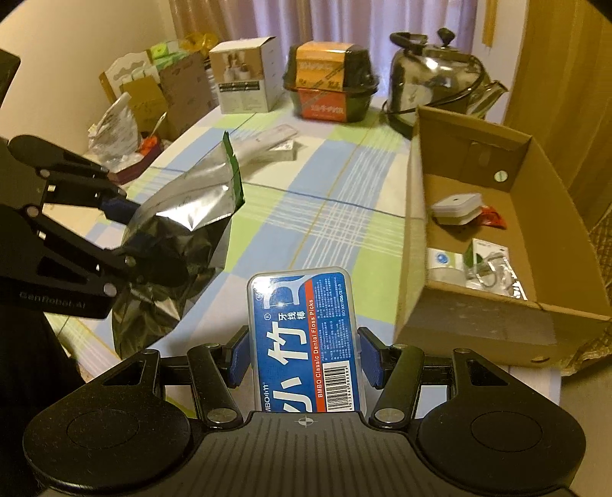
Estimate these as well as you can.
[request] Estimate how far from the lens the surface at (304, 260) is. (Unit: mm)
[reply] 364
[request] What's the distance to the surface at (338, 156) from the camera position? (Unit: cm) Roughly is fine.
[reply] 50
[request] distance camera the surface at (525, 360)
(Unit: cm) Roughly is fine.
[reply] 23
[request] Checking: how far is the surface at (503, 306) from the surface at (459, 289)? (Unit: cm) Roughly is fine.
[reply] 4
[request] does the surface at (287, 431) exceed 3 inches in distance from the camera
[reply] no
